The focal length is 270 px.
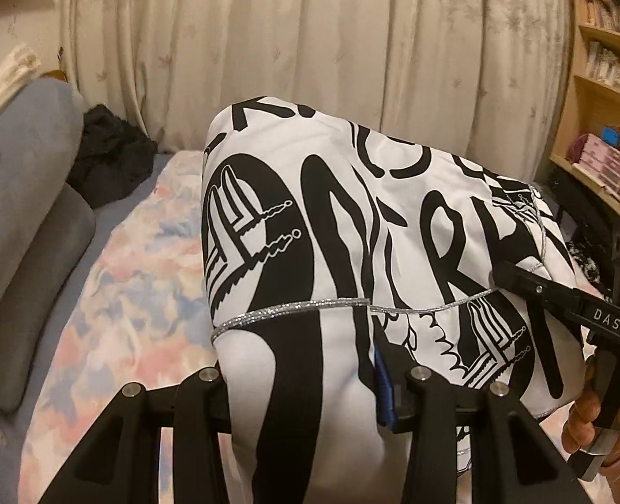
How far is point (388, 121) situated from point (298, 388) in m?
1.289

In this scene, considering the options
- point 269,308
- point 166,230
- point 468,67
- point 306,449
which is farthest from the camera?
point 468,67

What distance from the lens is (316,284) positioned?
0.310ft

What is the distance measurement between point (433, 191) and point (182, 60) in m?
1.202

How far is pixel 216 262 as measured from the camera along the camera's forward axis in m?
0.106

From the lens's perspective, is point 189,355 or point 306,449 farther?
point 189,355

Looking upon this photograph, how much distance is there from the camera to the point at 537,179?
1146 mm

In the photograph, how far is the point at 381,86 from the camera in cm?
101.4

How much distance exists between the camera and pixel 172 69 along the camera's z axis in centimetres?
87.0

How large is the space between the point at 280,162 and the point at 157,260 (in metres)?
0.574

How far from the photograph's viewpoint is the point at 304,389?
0.240ft

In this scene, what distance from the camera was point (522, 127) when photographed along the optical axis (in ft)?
3.208

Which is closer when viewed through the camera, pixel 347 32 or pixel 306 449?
pixel 306 449

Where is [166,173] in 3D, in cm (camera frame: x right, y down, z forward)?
(-54.3, -29.4, 90.0)

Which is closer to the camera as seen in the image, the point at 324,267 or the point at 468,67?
the point at 324,267

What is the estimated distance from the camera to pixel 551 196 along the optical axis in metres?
1.054

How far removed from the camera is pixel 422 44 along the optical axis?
0.872 meters

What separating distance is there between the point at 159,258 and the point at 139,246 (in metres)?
0.085

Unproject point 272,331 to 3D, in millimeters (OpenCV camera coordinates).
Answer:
(-12, 25, 83)

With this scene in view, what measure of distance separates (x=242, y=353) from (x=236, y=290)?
0.079 ft

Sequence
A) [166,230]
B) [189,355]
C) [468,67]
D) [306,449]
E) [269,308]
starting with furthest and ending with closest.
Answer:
[468,67]
[166,230]
[189,355]
[269,308]
[306,449]

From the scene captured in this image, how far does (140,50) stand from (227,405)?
136.9 cm

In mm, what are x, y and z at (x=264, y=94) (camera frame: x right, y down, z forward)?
(-196, -667, 1009)
